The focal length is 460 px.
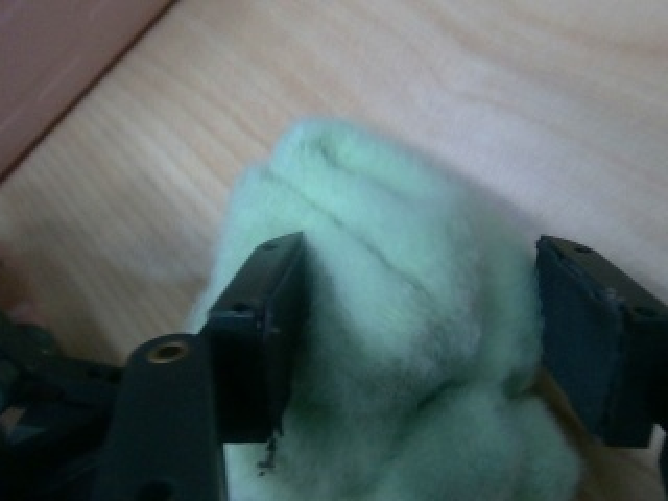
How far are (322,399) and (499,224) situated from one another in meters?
0.052

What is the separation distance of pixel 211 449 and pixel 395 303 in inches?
1.50

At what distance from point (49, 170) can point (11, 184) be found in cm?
2.1

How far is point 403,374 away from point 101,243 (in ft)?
0.465

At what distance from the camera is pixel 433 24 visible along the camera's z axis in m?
0.149

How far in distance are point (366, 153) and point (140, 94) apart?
0.448 feet

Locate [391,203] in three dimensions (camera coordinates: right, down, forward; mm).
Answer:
(11, -9, 87)

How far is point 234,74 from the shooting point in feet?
0.581

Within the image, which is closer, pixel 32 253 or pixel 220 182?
pixel 220 182

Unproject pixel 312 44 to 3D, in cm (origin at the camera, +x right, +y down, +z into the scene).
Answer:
(-0.8, -7.5, 16.7)

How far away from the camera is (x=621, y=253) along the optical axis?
106 mm

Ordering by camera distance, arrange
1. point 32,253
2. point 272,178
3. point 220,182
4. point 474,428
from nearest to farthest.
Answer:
point 474,428
point 272,178
point 220,182
point 32,253

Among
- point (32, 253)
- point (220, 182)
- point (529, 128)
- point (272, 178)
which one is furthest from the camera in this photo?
point (32, 253)

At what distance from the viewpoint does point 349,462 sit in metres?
0.076

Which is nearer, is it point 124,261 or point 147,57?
point 124,261

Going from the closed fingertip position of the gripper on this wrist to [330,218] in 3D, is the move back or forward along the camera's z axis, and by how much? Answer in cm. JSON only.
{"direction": "back", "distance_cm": 2.0}

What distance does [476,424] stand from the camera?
7.3 cm

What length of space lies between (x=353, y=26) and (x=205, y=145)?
6.9cm

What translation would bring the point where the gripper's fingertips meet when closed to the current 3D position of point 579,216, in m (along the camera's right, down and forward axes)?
(0.045, -0.015, 0.001)

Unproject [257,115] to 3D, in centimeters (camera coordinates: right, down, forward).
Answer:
(-2.7, -4.8, 16.6)

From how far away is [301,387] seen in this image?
0.082 metres

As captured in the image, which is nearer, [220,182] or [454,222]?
[454,222]

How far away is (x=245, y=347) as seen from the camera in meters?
0.069

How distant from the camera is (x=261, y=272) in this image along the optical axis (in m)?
0.079

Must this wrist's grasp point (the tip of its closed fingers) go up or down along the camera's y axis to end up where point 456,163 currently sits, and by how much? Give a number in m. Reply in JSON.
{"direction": "up", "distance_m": 0.032}

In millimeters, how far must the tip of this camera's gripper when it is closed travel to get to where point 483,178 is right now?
38

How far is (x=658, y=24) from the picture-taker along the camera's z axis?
119 millimetres
